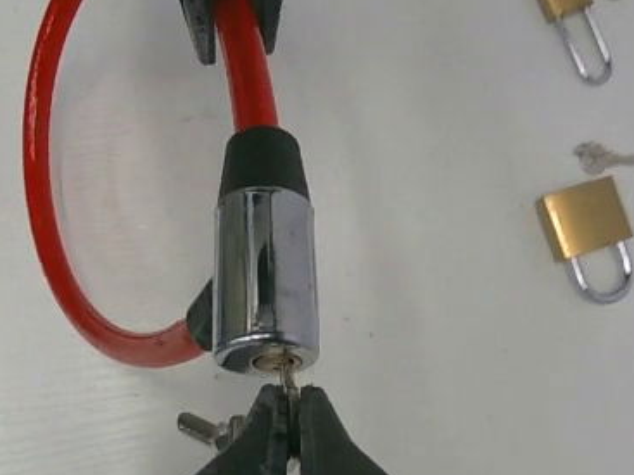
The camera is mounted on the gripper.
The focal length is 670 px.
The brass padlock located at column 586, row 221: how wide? 1.9 inches
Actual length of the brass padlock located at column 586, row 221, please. 2.8 inches
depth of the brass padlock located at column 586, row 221 15.3 inches
